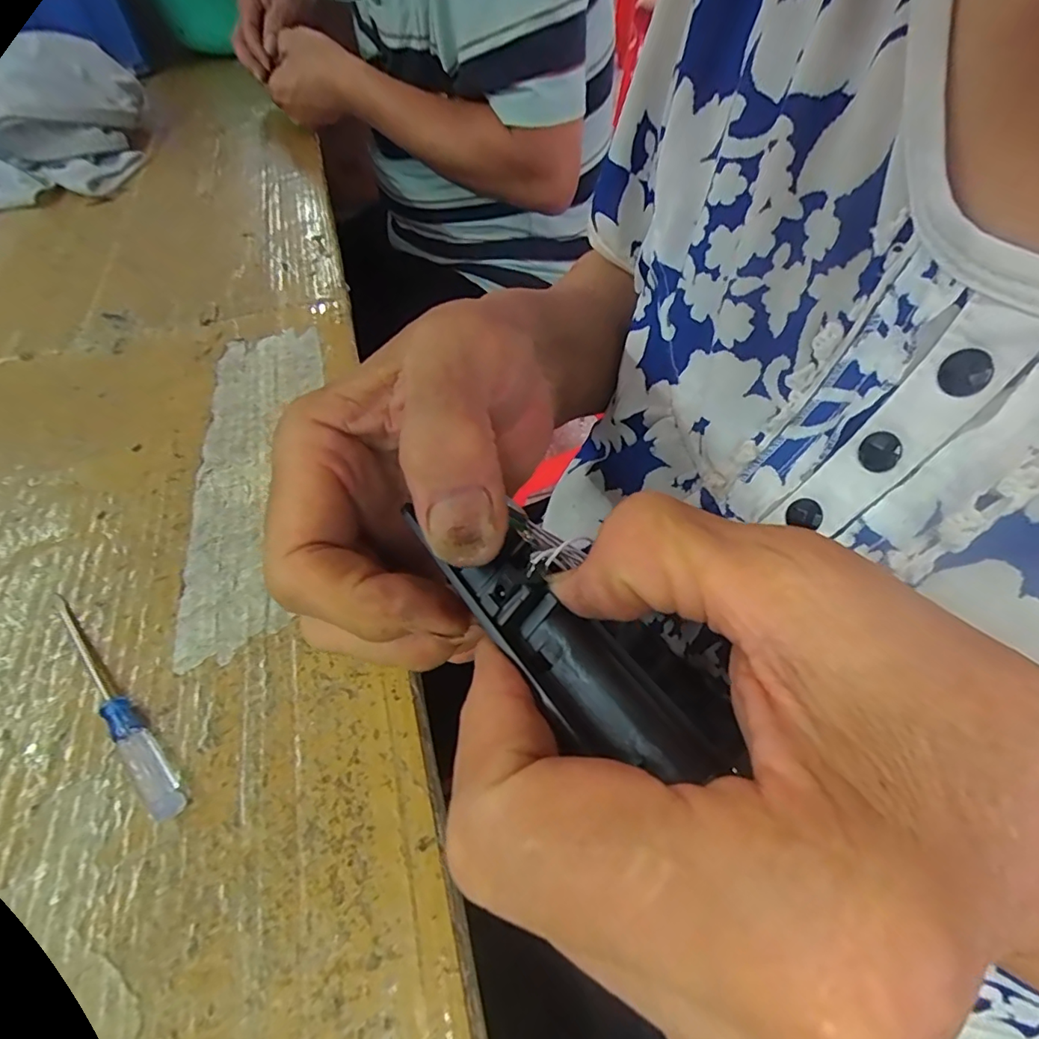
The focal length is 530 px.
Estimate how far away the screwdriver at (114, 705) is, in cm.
20.7
